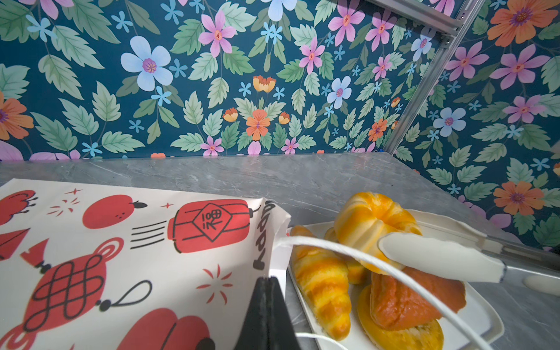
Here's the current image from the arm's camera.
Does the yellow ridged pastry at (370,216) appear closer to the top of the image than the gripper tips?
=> yes
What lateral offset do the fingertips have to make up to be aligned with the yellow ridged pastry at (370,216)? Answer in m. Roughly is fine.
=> right 0.11 m
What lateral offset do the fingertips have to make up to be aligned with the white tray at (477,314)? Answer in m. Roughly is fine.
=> right 0.33 m
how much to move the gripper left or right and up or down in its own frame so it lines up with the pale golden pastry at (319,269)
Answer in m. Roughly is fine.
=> right 0.07 m, then down 0.12 m
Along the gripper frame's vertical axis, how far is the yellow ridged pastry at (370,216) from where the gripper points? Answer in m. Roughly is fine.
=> down 0.04 m
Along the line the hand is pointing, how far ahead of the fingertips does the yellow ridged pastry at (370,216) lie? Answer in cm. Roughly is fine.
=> 11 cm
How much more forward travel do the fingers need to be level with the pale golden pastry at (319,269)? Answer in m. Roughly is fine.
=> 0.11 m
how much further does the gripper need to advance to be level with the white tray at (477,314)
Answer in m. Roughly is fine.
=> 0.12 m
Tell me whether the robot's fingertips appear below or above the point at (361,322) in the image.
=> above
